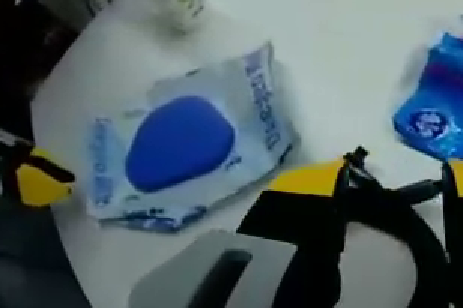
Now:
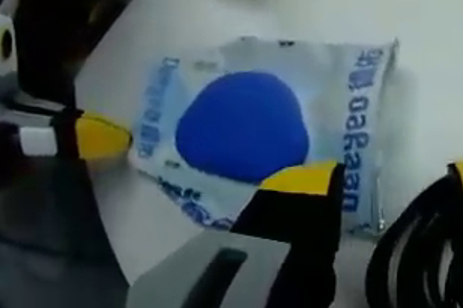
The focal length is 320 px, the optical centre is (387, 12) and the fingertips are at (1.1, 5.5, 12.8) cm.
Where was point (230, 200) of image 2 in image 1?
[182, 209]
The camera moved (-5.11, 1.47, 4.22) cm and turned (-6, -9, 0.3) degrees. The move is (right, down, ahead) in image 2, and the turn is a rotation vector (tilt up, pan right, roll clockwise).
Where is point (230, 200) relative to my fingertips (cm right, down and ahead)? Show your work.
Match in image 1: (182, 209)
Lens distortion: too large to triangulate
Depth by eye ≈ 14.4 cm
Right of the camera ≈ -9.0 cm
Down from the camera ≈ 10.8 cm
From the fingertips = (right, down, depth) − fingertips = (-9.0, 10.8, 14.4) − (1.1, 5.5, 12.8) = (-10.1, 5.3, 1.6) cm
Would closing now pinch that exact spot? no
